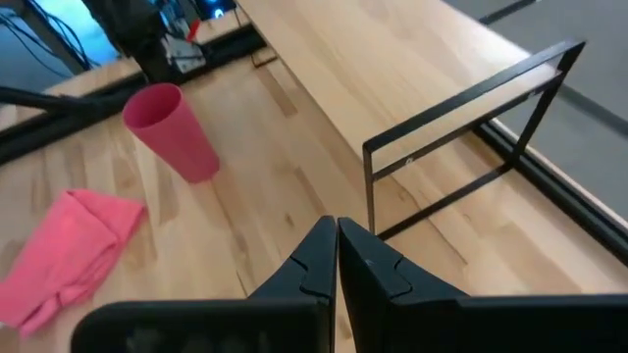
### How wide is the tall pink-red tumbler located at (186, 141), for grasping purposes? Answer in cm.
6.5

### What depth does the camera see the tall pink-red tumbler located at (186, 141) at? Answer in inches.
15.9

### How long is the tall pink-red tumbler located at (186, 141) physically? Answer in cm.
14.1

